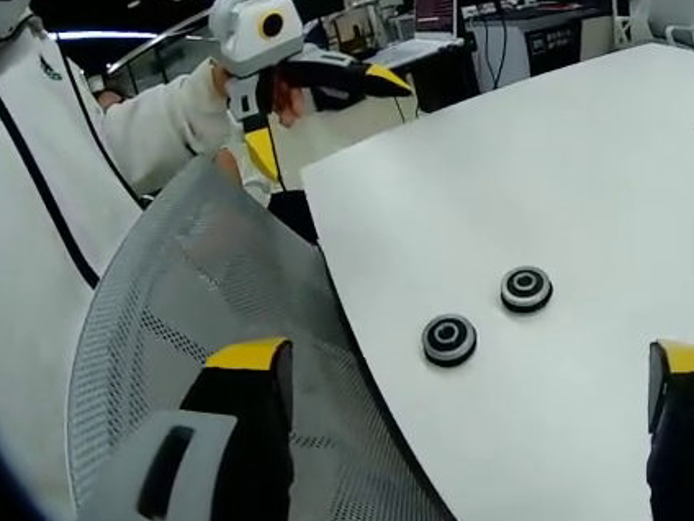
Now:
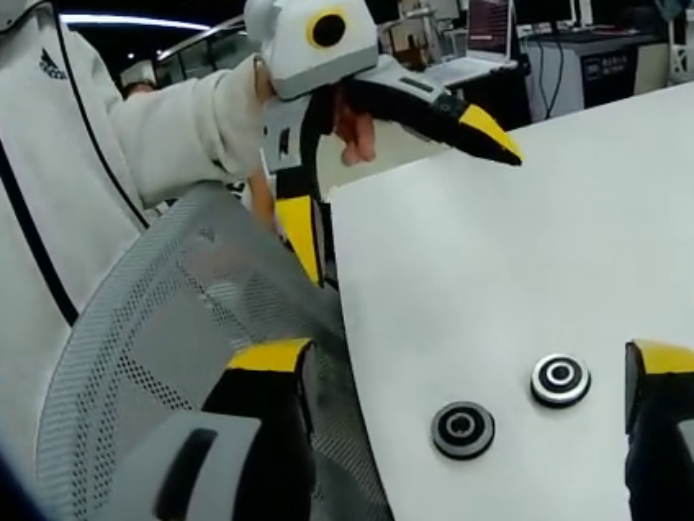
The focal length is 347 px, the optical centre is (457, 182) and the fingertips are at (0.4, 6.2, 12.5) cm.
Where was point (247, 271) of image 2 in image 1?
[240, 232]
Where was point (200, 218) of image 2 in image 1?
[195, 191]
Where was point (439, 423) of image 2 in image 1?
[428, 334]
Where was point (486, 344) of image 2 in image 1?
[458, 269]
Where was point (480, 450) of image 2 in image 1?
[465, 353]
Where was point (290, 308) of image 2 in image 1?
[280, 259]
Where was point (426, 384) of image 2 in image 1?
[409, 303]
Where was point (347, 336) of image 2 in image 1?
[333, 278]
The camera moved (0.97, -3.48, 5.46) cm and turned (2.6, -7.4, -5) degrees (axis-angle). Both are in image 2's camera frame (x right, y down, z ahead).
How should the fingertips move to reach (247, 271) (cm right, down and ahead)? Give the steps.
Match in image 1: (240, 232)
Lens distortion: noticeable, but triangulation still works here
Corrected for the turn = (240, 232) rotated by (-2.6, 7.4, 5) degrees = (293, 228)
Disparity in x = 293 - 247 = 46 px
Pixels from centre = 293 - 457 = -164 px
Depth = (focal length · move right - pixels from centre · move ahead) / disparity = (347 · 0.97 - (-164) · 5.46) / 46 = (336.59 - (-895.44)) / 46 = 1232.03 / 46 = 26.8 cm
Right of the camera ≈ -19.2 cm
Down from the camera ≈ 8.1 cm
Offset = (right, down, depth) - fingertips = (-19.2, 8.1, 26.8) - (0.4, 6.2, 12.5) = (-19.6, 1.9, 14.3) cm
Would the fingertips close on that exact spot? no
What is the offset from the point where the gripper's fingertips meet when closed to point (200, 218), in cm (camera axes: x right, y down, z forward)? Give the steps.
Match in image 1: (195, 191)
Lens distortion: noticeable, but triangulation still works here
Corrected for the turn = (195, 191) rotated by (-2.6, 7.4, 5) degrees = (259, 186)
Disparity in x = 259 - 200 = 59 px
Pixels from centre = 259 - 457 = -198 px
Depth = (focal length · move right - pixels from centre · move ahead) / disparity = (347 · 0.97 - (-198) · 5.46) / 59 = (336.59 - (-1081.08)) / 59 = 1417.67 / 59 = 24.0 cm
Right of the camera ≈ -22.3 cm
Down from the camera ≈ 3.1 cm
Offset = (right, down, depth) - fingertips = (-22.3, 3.1, 24.0) - (0.4, 6.2, 12.5) = (-22.7, -3.1, 11.5) cm
Would the fingertips close on that exact spot? no
